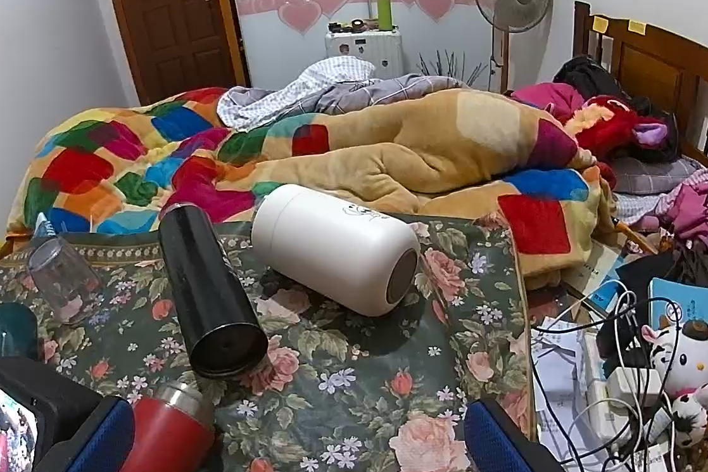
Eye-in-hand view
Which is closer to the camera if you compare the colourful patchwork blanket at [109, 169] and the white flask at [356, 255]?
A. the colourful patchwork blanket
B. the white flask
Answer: B
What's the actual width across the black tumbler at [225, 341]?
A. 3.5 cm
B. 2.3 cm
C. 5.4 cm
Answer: C
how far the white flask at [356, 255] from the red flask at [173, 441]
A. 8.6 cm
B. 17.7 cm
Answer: B
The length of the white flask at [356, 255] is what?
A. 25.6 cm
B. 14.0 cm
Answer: B
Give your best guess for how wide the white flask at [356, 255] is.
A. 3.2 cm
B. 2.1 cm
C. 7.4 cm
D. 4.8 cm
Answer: C
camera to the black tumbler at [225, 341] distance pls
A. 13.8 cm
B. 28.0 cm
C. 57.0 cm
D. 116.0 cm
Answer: B
